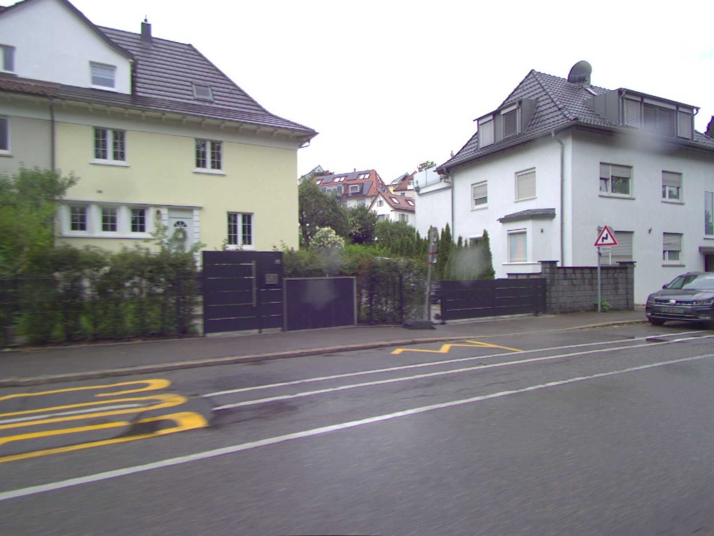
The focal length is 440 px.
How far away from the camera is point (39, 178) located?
13.0 metres

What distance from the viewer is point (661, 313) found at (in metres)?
13.6

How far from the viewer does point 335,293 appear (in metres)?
11.2

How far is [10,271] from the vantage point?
361 inches

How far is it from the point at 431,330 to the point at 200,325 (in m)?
5.39

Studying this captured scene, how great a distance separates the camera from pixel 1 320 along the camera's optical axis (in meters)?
8.28

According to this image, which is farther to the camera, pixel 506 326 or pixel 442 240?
pixel 442 240

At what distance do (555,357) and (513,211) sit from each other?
1504 centimetres

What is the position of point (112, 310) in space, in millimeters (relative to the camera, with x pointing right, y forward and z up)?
(-4856, 8456, -800)

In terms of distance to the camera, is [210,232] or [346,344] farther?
[210,232]

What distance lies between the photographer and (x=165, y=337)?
8.73 meters

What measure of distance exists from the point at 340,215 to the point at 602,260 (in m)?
15.2

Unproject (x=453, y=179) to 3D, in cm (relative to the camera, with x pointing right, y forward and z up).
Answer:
(556, 2587, 494)

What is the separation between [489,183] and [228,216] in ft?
44.3

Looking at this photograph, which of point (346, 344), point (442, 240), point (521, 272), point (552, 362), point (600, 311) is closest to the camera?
point (552, 362)

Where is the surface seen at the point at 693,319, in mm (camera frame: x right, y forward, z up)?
(10833, 14758, -1588)

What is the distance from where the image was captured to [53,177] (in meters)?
14.0

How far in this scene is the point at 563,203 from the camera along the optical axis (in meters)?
19.5

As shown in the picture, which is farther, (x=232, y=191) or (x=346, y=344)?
(x=232, y=191)

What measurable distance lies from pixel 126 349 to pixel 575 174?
1876 cm

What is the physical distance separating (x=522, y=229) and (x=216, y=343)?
16397 mm

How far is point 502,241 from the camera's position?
851 inches

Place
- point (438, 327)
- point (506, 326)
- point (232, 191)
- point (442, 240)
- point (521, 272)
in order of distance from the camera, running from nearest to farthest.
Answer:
point (438, 327)
point (506, 326)
point (521, 272)
point (232, 191)
point (442, 240)
